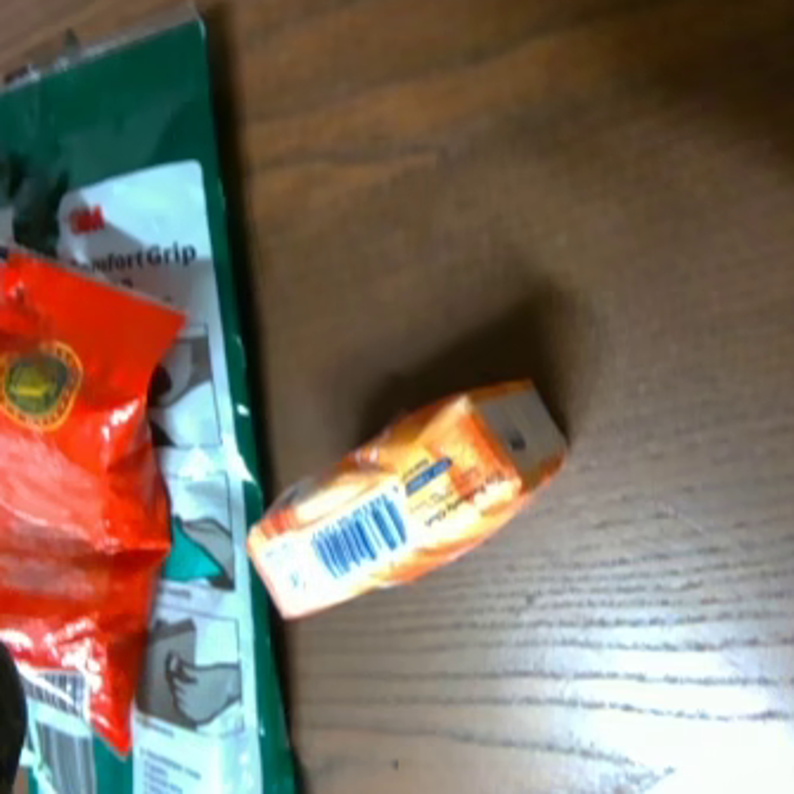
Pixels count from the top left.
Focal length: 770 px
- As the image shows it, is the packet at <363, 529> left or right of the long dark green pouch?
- right
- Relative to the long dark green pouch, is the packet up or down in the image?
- down
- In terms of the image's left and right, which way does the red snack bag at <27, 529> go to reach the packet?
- right
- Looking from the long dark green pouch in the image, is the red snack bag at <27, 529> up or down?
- down
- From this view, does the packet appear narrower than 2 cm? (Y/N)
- N
